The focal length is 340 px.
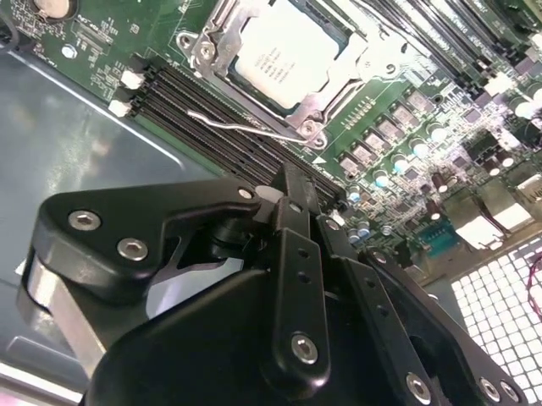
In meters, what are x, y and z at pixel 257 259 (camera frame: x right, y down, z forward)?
(-0.004, 0.018, 0.104)

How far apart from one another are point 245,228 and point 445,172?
15.7 cm

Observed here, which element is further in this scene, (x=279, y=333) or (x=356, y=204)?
(x=356, y=204)

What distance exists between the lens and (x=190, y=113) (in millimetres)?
204

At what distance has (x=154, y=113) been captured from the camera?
0.207 metres

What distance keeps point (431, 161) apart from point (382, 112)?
0.047 metres

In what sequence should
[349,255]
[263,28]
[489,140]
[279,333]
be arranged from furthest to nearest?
1. [489,140]
2. [263,28]
3. [349,255]
4. [279,333]

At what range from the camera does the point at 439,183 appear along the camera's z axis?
203 millimetres

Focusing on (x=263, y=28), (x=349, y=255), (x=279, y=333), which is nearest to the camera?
(x=279, y=333)

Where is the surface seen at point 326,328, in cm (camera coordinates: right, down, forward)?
(1.2, 2.7, 7.0)

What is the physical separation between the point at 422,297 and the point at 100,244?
9.2cm

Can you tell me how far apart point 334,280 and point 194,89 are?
0.145 meters

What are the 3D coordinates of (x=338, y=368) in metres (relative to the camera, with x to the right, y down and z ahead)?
(0.014, 0.035, 0.070)

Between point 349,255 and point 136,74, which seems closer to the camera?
point 349,255

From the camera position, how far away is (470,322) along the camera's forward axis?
18.9 cm

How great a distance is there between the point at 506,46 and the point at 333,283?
0.484 feet

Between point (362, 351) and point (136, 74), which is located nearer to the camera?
point (362, 351)

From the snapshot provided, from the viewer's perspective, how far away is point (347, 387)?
67mm

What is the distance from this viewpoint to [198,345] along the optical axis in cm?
6.2

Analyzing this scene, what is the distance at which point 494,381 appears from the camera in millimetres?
80

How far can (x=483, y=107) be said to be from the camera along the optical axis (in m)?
0.182

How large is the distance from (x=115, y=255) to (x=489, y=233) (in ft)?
0.677

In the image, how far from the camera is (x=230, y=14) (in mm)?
165
